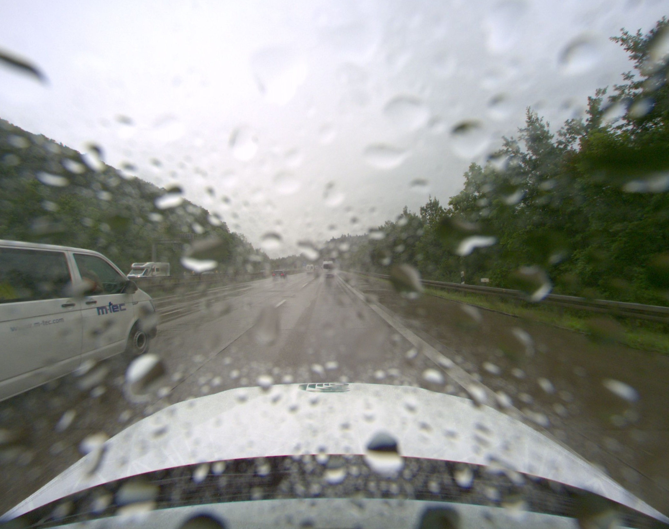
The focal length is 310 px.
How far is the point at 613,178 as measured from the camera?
37.2ft

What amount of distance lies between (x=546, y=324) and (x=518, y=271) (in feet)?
32.6

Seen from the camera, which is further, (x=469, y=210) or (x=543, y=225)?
(x=469, y=210)

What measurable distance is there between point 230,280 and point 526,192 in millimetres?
27563

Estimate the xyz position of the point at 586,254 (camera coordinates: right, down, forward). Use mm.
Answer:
(9994, -400, 12899)

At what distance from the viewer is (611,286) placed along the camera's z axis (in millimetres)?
11736

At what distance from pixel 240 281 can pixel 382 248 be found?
30272 millimetres

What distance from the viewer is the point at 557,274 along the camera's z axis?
14548mm

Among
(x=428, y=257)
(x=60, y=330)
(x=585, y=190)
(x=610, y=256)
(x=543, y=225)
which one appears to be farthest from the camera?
(x=428, y=257)

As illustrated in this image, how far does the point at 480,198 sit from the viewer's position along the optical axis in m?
21.5

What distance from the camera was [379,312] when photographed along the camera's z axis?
1062cm

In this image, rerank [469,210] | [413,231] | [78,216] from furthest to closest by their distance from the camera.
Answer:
[78,216], [413,231], [469,210]

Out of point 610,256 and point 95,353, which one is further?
point 610,256

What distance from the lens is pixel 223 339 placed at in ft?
21.4

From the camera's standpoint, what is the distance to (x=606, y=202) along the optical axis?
14.1m

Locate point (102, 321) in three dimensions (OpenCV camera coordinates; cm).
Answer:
(-333, 81, 429)

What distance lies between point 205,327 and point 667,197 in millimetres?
14158

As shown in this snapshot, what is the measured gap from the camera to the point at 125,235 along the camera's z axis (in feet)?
188

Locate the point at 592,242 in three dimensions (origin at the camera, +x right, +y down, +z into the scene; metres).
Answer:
(11.24, -0.95, 14.18)

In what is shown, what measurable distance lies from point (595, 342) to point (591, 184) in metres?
8.36

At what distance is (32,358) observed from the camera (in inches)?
125

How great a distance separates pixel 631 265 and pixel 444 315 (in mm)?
7076

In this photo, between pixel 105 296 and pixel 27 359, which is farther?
pixel 105 296
